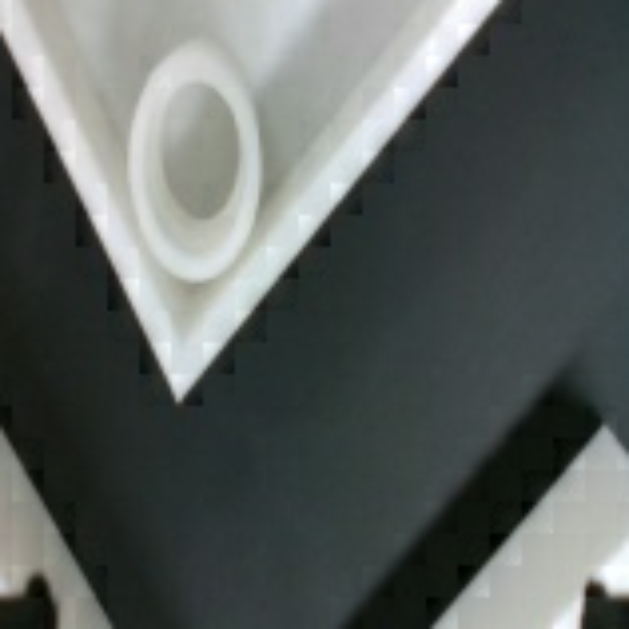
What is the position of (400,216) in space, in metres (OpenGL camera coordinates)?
(0.026, 0.016, -0.190)

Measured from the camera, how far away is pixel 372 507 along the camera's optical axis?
206 mm

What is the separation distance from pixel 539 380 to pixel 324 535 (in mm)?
73

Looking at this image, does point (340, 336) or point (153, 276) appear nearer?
point (153, 276)

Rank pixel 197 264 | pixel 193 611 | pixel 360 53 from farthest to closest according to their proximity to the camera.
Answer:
1. pixel 193 611
2. pixel 360 53
3. pixel 197 264

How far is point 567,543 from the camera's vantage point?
0.641ft

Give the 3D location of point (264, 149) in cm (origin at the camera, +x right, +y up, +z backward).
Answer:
(-1.4, 2.7, -18.2)

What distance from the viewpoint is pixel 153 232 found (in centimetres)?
15.6

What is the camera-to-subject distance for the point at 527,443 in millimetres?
207

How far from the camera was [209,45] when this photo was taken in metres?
0.158

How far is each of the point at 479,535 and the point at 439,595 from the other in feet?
0.057

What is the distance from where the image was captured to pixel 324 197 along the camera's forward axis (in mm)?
158

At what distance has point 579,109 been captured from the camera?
0.624 feet

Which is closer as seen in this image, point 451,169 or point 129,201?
point 129,201

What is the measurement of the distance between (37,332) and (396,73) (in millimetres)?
113

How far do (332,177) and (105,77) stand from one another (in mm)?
68

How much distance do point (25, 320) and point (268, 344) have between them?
0.239ft

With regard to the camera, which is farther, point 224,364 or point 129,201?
point 224,364

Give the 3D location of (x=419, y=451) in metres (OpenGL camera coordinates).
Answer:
(0.034, -0.025, -0.204)

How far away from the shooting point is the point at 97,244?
0.182 meters

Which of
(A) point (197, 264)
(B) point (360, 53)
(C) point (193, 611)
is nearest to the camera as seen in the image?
(A) point (197, 264)

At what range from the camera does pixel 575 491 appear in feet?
0.666

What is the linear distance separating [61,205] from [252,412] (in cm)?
6.7
